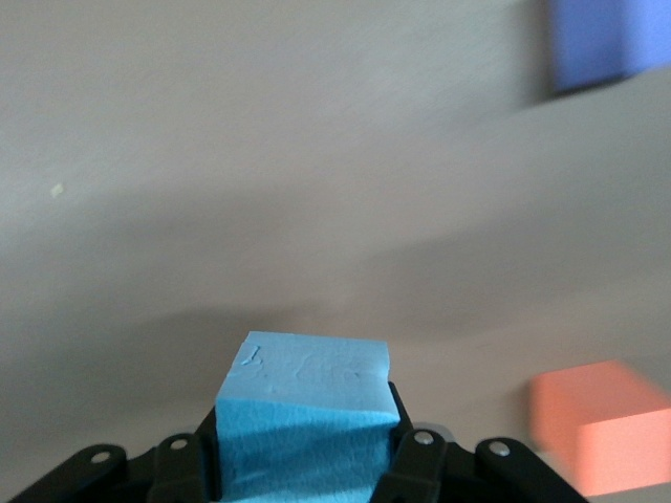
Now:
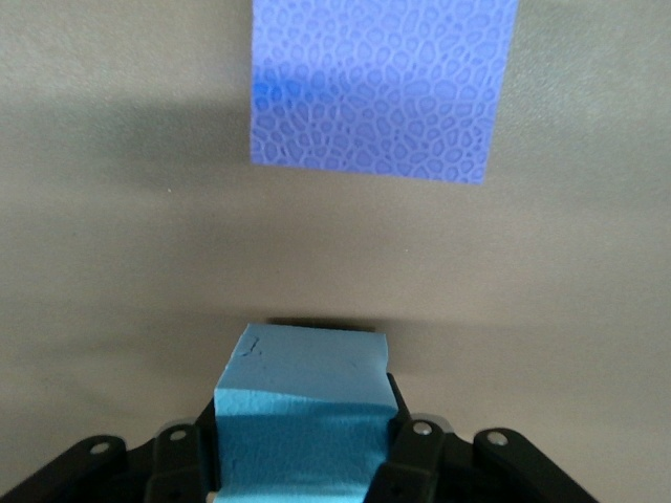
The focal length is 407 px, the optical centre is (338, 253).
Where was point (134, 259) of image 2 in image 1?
[482, 179]
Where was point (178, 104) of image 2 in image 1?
[501, 74]
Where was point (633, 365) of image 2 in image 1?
out of view
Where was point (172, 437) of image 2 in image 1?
on the gripper
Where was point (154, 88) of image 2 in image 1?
[487, 69]
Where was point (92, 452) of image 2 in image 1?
on the gripper
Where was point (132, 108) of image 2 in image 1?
[475, 84]
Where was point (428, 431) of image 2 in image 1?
on the gripper
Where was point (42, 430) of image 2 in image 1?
[429, 321]
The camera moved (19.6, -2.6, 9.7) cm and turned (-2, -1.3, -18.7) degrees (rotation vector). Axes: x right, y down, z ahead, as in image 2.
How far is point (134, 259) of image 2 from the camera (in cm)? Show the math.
Match in image 1: (482, 179)
Lens distortion: small
Corrected for the turn = (482, 179) rotated by (2, 1.3, 18.7) degrees = (512, 216)
Disparity in x = 512 - 134 = 378 px
Pixels from centre = 512 - 338 = 174 px
Depth = (focal length × move right - pixels from centre × move ahead) / disparity = (407 × 19.6 - 174 × 9.7) / 378 = (7977.2 - 1687.8) / 378 = 6289.4 / 378 = 16.6 cm
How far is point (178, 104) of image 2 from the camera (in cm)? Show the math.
Match in image 1: (501, 74)
Lens distortion: small
Corrected for the turn = (501, 74) rotated by (2, 1.3, 18.7) degrees = (567, 120)
Disparity in x = 567 - 178 = 389 px
Pixels from centre = 567 - 338 = 229 px
Depth = (focal length × move right - pixels from centre × move ahead) / disparity = (407 × 19.6 - 229 × 9.7) / 389 = (7977.2 - 2221.3) / 389 = 5755.9 / 389 = 14.8 cm
